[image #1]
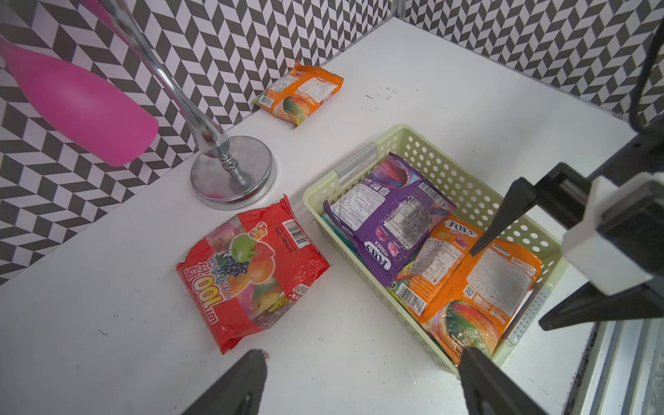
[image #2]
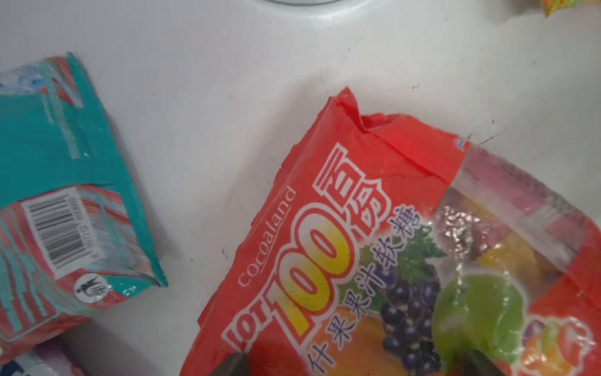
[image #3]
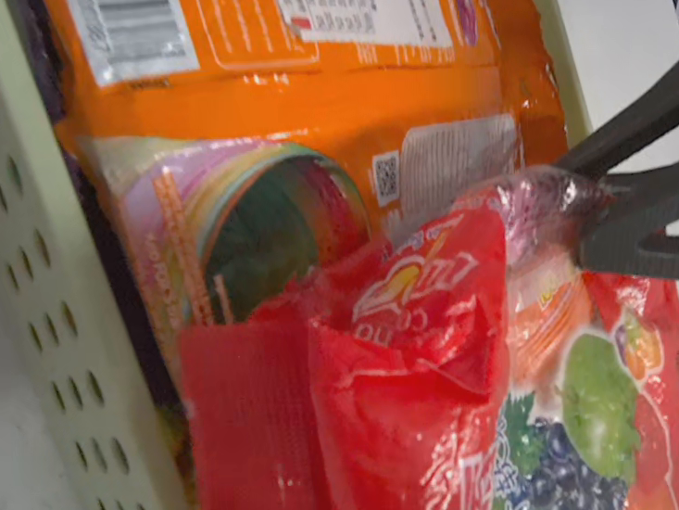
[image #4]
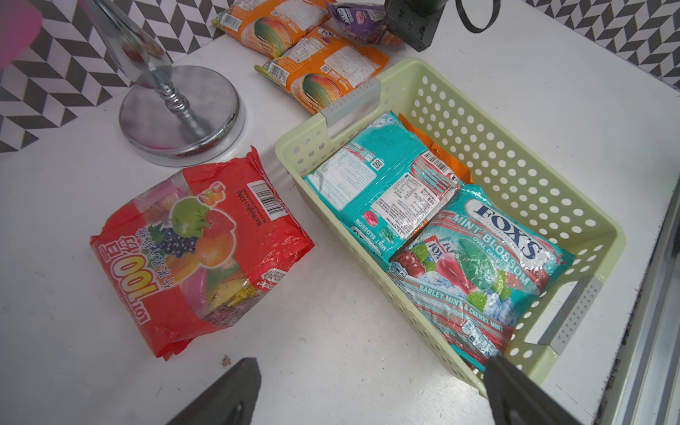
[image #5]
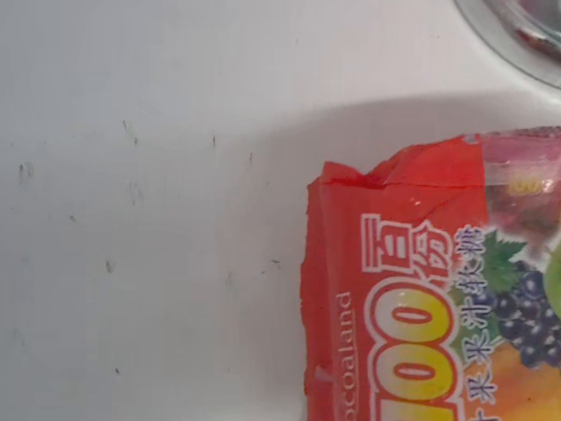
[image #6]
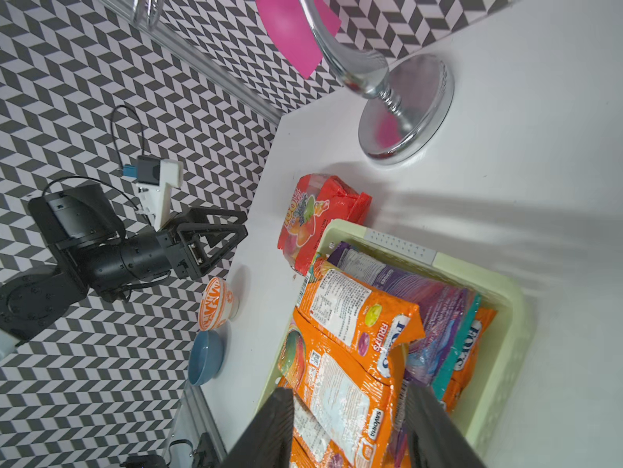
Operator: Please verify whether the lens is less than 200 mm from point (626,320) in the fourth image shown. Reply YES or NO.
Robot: NO
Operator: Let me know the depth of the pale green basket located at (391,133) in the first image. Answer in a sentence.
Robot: The distance between the lens and the pale green basket located at (391,133) in the first image is 381 mm.
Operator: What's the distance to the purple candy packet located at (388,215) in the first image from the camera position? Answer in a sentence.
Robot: The camera depth at the purple candy packet located at (388,215) in the first image is 321 mm.
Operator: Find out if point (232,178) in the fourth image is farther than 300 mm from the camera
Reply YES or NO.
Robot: NO
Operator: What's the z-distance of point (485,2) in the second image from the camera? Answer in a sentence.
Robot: Seen from the camera, point (485,2) in the second image lies at a depth of 156 mm.
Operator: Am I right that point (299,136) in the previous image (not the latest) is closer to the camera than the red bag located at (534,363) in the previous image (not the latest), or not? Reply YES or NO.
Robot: NO
